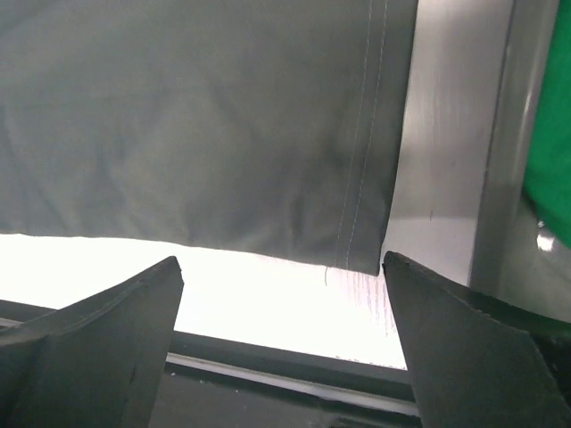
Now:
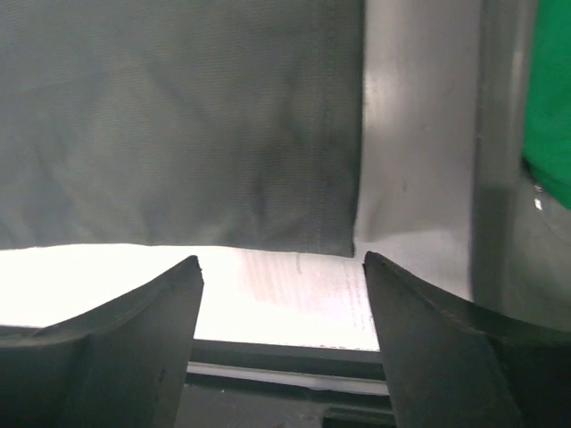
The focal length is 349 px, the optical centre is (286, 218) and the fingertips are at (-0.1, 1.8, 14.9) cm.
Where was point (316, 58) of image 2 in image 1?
[362, 96]
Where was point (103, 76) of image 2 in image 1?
[168, 92]
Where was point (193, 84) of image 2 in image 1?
[249, 106]
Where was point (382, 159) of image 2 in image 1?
[412, 189]
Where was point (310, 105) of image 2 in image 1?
[354, 136]
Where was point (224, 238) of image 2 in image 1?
[260, 246]
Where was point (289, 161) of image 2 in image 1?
[329, 183]
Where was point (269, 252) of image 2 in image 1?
[300, 264]
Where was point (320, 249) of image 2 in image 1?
[348, 265]
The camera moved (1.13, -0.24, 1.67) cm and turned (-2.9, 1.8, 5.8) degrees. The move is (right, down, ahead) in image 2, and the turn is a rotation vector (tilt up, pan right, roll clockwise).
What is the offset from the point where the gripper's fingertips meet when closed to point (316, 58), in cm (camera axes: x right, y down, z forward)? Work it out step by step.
In image 1: (362, 96)
Lens distortion: small
With the camera's turn undone = (362, 96) rotated by (2.9, -1.8, -5.8) degrees = (338, 70)
Shift in x = 338 − 316 = 22 px
Pixels from centre = 338 − 286 = 52 px
Depth = (focal length × move right − pixels from centre × move ahead) ÷ shift = (349 × 1.13 − 52 × 1.67) ÷ 22 = (394.37 − 86.84) ÷ 22 = 307.53 ÷ 22 = 14.0 cm
Right of the camera = (x − centre x) × depth ÷ focal length = (316 − 286) × 14.0 ÷ 349 = 1.2 cm
Down from the camera = (y − centre y) × depth ÷ focal length = (58 − 218) × 14.0 ÷ 349 = -6.4 cm
From the fingertips = (right, down, depth) − fingertips = (1.2, -6.4, 14.0) − (-0.1, 1.8, 14.9) = (1.3, -8.2, -0.9) cm
Between the fingers? no
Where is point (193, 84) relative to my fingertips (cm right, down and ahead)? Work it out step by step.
In image 1: (249, 106)
Lens distortion: small
With the camera's turn undone = (249, 106) rotated by (2.9, -1.8, -5.8) degrees = (225, 91)
Shift in x = 225 − 193 = 32 px
Pixels from centre = 225 − 286 = -61 px
Depth = (focal length × move right − pixels from centre × move ahead) ÷ shift = (349 × 1.13 − (-61) × 1.67) ÷ 32 = (394.37 − (-101.87)) ÷ 32 = 496.24 ÷ 32 = 15.5 cm
Right of the camera = (x − centre x) × depth ÷ focal length = (193 − 286) × 15.5 ÷ 349 = -4.1 cm
Down from the camera = (y − centre y) × depth ÷ focal length = (84 − 218) × 15.5 ÷ 349 = -6.0 cm
From the fingertips = (right, down, depth) − fingertips = (-4.1, -6.0, 15.5) − (-0.1, 1.8, 14.9) = (-4.0, -7.8, 0.6) cm
Between the fingers? no
